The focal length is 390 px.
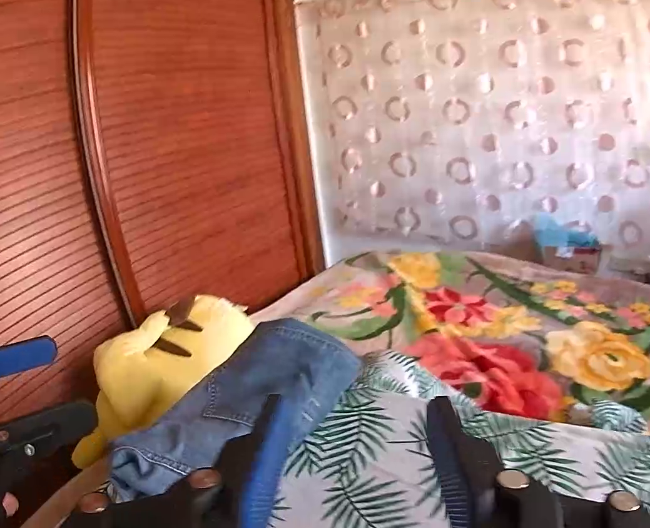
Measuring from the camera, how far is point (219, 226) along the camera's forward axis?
1197mm

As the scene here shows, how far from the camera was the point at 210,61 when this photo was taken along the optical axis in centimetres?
108.9

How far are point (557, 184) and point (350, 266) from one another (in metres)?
1.190

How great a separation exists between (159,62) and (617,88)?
75.96 inches

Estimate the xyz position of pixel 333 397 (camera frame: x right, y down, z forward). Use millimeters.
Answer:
(10, 191, 574)

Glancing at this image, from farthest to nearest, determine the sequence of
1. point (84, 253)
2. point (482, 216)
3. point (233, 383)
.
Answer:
point (482, 216) → point (84, 253) → point (233, 383)

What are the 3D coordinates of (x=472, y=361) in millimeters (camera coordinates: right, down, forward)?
(371, 241, 982)

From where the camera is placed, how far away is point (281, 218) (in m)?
1.438

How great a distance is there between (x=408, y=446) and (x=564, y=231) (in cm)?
182.2

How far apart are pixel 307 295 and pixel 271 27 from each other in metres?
0.958

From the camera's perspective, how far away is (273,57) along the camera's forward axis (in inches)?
51.66

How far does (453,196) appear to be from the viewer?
7.158 feet

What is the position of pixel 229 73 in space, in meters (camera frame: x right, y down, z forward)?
(-0.298, -0.592, 1.160)

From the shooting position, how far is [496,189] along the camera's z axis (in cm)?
203.7

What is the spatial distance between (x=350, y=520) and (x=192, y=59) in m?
1.156

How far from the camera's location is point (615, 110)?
5.081 ft

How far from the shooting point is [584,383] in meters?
0.834

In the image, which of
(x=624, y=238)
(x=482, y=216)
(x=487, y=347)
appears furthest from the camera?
(x=482, y=216)

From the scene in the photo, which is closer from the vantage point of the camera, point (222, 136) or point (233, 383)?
point (233, 383)

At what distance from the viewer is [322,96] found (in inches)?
93.97

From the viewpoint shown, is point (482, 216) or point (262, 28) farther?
point (482, 216)

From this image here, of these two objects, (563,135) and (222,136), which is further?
(563,135)

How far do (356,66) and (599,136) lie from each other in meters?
1.361
